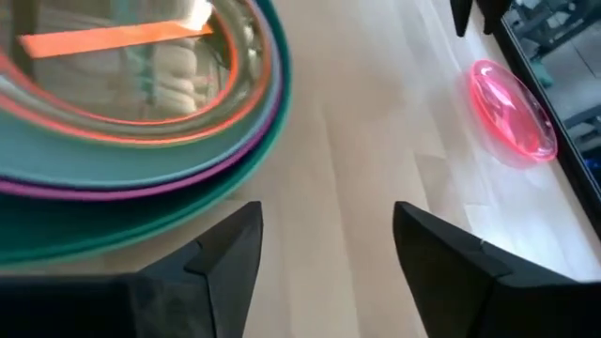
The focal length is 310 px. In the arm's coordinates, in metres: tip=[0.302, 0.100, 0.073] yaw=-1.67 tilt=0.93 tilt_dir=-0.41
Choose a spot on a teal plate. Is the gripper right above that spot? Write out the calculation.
Teal plate: pixel (99, 233)
Where the gripper would land: (262, 268)
Error right in the image: about -0.079 m
Error up in the image: about -0.002 m
Image right, in the arm's axes = (cos(yaw), sin(yaw)) = (cos(-1.67), sin(-1.67)) = (-0.099, -0.995)
Image up, in the arm's axes = (-sin(yaw), cos(yaw)) = (0.995, -0.099)
Move = error right * image right + error up * image up = -0.079 * (-0.099, -0.995) + (-0.002) * (0.995, -0.099) = (0.006, 0.079) m
Goal = tip + move = (0.302, 0.100) + (0.006, 0.079) = (0.308, 0.179) m
Distance to move = sqrt(0.006^2 + 0.079^2) = 0.079 m
Lined up (within 0.02 m)? 0.079 >= 0.02, so no
